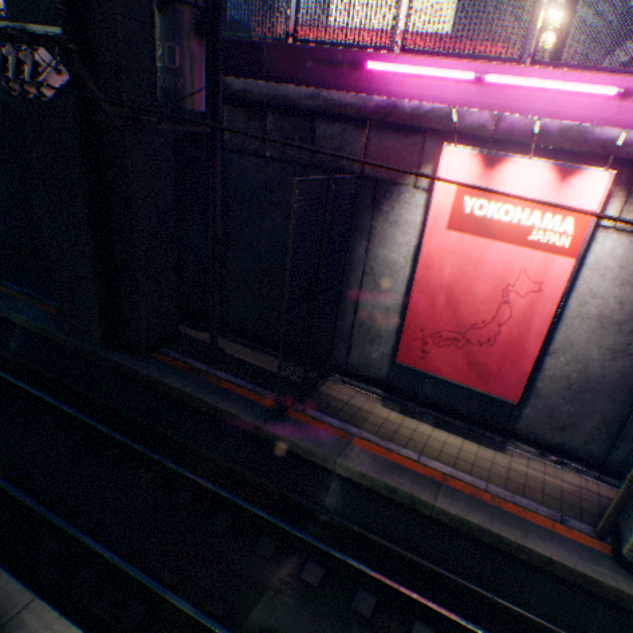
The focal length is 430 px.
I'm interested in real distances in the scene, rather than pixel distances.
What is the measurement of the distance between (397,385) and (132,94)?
8.23 meters

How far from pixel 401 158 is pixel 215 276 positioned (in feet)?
15.7

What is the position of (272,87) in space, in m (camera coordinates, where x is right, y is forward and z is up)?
(-0.86, 9.45, 4.69)

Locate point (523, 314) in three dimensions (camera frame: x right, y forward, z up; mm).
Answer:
(3838, 7730, 17)

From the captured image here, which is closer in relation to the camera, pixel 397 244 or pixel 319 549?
pixel 319 549

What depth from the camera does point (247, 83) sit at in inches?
382

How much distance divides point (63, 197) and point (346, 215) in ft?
20.1

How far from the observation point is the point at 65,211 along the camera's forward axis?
9976 mm

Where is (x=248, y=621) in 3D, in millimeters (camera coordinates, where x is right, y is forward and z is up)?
(-1045, 6358, -4766)

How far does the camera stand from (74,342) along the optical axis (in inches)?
448

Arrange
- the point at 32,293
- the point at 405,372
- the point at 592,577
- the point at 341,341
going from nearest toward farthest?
the point at 592,577 < the point at 405,372 < the point at 341,341 < the point at 32,293

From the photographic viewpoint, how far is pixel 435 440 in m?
9.04

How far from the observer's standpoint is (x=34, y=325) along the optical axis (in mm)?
12045

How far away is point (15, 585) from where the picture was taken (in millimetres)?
5441

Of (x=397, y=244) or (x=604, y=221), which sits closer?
(x=604, y=221)

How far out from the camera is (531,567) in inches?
269

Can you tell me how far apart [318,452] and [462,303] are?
4078mm

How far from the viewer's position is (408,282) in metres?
9.37

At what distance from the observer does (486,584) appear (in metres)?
7.04

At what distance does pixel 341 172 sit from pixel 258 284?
365 cm

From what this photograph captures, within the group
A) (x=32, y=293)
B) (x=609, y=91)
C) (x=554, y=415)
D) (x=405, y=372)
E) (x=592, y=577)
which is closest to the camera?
(x=592, y=577)

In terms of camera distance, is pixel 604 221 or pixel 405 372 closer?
pixel 604 221

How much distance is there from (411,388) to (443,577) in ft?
13.4
